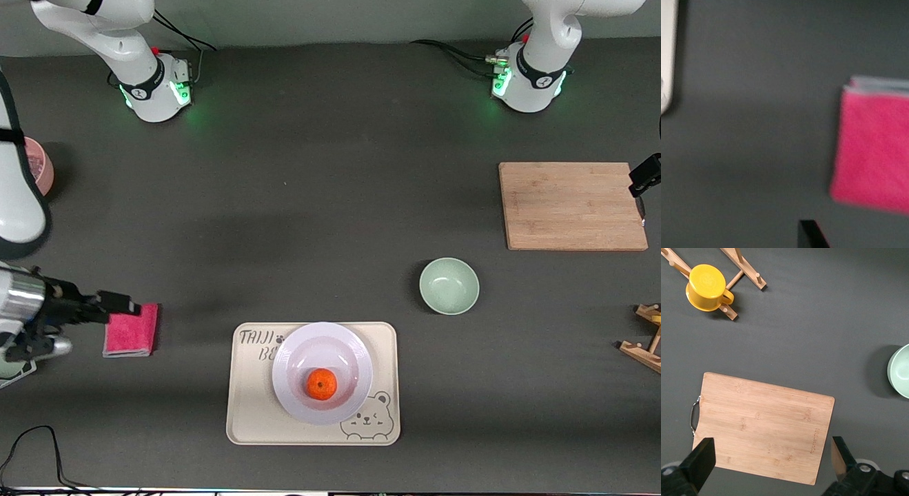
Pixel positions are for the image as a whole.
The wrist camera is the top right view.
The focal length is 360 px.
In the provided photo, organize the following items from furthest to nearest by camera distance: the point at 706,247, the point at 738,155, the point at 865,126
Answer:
the point at 706,247 → the point at 738,155 → the point at 865,126

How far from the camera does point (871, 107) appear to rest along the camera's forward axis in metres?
0.348

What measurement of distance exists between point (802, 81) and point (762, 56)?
0.161 ft

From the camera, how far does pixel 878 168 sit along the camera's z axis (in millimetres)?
356

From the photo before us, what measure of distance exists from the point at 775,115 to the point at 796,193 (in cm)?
8.7

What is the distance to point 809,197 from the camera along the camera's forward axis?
0.397m

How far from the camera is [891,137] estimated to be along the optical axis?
0.349 metres

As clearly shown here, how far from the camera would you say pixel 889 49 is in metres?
0.353

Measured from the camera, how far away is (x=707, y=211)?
1.412ft

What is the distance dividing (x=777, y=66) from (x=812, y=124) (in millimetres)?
70

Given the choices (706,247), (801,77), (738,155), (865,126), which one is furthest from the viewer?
(706,247)

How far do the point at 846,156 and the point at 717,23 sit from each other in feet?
0.636

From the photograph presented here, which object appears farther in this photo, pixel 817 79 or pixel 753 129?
pixel 753 129

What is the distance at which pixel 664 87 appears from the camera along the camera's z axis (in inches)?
16.19

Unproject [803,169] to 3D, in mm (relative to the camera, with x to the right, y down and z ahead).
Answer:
(19, 47, 393)

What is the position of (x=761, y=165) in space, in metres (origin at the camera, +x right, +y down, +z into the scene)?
(-0.027, 0.046, 0.403)

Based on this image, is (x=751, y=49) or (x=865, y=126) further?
(x=751, y=49)

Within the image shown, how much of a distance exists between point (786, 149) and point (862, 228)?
109mm

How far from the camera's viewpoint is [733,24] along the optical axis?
1.256 ft

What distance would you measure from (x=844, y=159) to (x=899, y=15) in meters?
0.142

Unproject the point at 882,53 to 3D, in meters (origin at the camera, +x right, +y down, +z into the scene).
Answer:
(0.089, -0.066, 0.356)

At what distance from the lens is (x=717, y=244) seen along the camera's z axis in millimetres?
434
